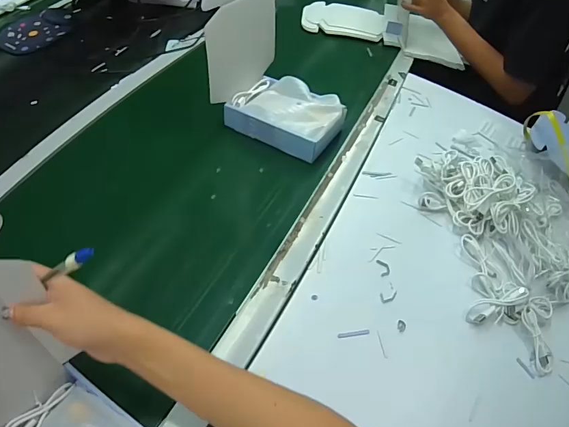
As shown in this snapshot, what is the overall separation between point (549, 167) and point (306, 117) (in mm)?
488

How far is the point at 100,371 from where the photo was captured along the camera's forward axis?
0.471 meters

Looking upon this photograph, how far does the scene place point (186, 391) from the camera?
1.015ft

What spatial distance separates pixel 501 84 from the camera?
827 millimetres

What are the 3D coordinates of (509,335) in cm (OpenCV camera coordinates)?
(30.6, 16.4, 49.4)

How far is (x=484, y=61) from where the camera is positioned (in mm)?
826

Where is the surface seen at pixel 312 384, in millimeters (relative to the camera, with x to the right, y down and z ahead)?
(33, 189, 439)

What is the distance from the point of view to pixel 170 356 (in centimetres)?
30.9

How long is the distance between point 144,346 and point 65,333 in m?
0.064

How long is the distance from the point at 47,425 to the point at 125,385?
0.165 metres

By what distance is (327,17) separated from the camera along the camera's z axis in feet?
3.272

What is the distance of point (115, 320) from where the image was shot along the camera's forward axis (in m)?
0.303

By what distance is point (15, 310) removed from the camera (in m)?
0.280

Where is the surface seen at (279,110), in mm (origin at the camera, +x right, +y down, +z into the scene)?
(-7, -165, 663)

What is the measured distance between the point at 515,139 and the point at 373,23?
1.560 feet

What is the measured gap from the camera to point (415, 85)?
85.0 cm

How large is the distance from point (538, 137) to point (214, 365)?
0.711m
